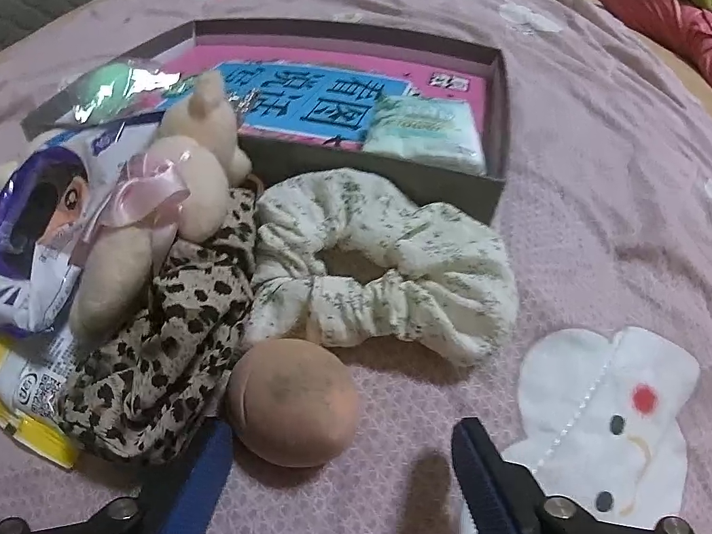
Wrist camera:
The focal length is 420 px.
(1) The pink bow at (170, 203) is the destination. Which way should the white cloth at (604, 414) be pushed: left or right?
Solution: Left
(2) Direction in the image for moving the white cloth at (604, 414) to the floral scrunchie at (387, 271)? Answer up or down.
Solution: Up
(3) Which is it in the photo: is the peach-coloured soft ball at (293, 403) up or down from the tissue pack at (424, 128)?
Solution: Down
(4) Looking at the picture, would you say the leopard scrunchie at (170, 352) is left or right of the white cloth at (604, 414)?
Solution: Left
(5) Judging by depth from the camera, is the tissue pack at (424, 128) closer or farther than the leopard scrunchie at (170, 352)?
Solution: Farther
